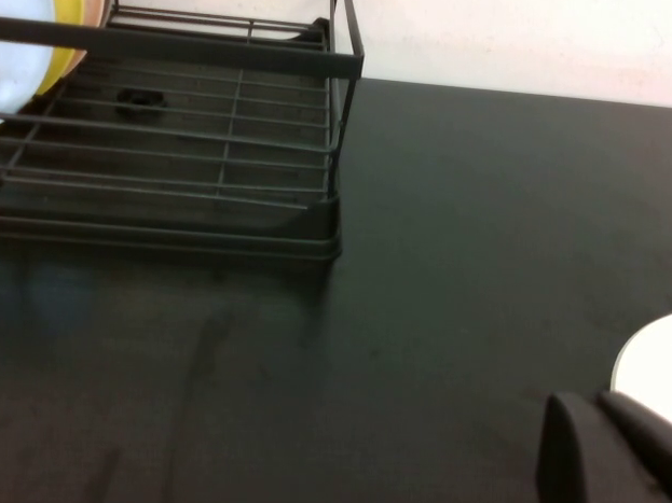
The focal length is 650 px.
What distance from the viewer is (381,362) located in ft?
1.207

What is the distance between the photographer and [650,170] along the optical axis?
0.564 m

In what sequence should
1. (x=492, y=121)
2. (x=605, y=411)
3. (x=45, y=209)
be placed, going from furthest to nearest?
(x=492, y=121) → (x=45, y=209) → (x=605, y=411)

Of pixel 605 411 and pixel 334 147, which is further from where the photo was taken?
pixel 334 147

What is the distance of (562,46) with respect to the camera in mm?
665

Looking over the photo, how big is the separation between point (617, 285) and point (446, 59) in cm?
31.6

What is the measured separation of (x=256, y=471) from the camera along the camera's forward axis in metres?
0.309

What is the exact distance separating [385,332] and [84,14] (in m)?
0.294

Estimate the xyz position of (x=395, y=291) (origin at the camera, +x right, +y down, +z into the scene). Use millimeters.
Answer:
(37, 25, 411)

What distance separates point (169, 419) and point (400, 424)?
11.7 centimetres

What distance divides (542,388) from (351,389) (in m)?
0.111

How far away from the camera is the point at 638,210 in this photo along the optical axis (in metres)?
0.518

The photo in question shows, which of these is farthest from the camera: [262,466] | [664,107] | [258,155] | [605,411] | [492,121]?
[664,107]

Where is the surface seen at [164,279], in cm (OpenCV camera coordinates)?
(-10.2, 1.7, 38.7)

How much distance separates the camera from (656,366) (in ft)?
1.279

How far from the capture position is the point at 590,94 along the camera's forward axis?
69.9 cm

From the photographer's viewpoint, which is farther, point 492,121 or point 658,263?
point 492,121

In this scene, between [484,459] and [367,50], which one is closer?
[484,459]

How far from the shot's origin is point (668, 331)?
412mm

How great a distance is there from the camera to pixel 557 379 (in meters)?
0.380

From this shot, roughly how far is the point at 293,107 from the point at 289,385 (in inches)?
10.78

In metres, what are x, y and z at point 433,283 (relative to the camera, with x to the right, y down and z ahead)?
(0.063, 0.021, 0.422)

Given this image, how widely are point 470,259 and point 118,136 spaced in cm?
26.8
